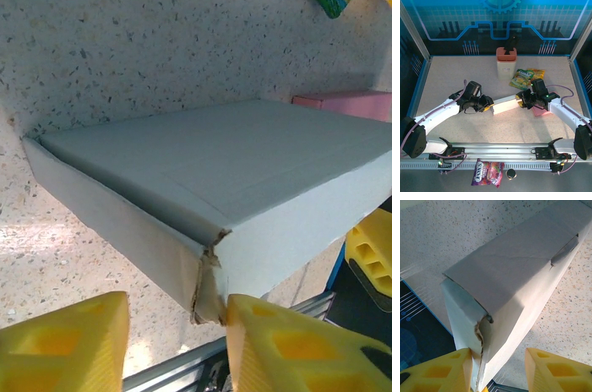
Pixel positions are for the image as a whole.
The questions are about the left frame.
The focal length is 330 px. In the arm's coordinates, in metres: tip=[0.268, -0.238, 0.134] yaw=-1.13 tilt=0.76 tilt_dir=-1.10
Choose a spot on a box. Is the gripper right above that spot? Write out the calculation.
Box: pixel (240, 156)
Spot straight below the gripper: (19, 180)
Gap right in the picture ~ 0.065 m
Gap up in the picture ~ 0.021 m
Picture right, in the arm's axes = (cos(yaw), sin(yaw)) = (cos(-1.13), sin(-1.13)) = (0.427, -0.904)
Picture up, in the arm's axes = (-sin(yaw), cos(yaw)) = (0.904, 0.427)
Move = gap right * picture right + gap up * picture up = 0.065 * (0.427, -0.904) + 0.021 * (0.904, 0.427) = (0.047, -0.050) m
New position = tip + move = (0.268, -0.238) + (0.047, -0.050) = (0.315, -0.288) m
Distance to move = sqrt(0.047**2 + (-0.050)**2) = 0.069 m
Lined up (within 0.02 m)? 0.069 >= 0.02, so no
